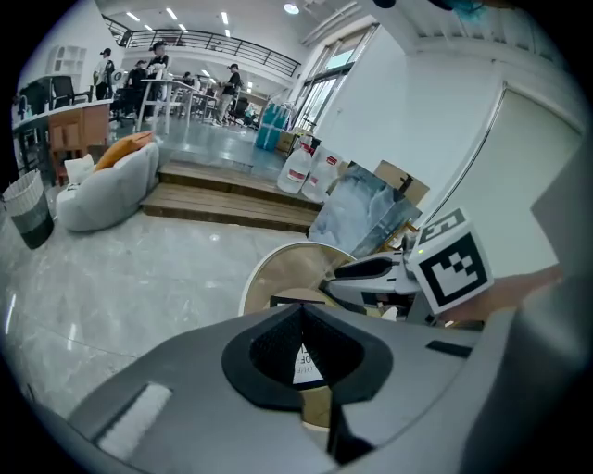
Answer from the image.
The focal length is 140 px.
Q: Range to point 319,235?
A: 122.7 cm.
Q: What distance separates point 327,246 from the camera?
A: 59.5 cm.
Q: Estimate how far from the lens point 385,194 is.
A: 73.2 cm.
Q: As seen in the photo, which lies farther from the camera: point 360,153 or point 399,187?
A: Point 360,153.
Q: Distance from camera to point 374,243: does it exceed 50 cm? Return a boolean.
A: True
